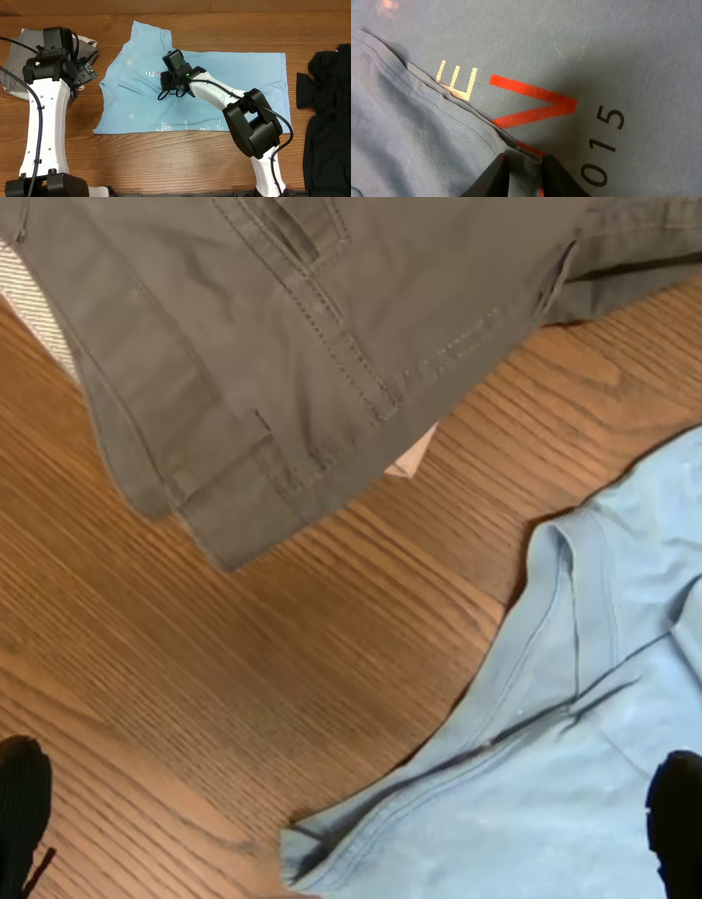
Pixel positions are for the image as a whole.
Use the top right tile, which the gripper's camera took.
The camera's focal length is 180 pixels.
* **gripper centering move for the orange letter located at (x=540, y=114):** 9 millimetres right, 18 millimetres up
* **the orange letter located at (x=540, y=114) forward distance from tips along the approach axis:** 21 millimetres
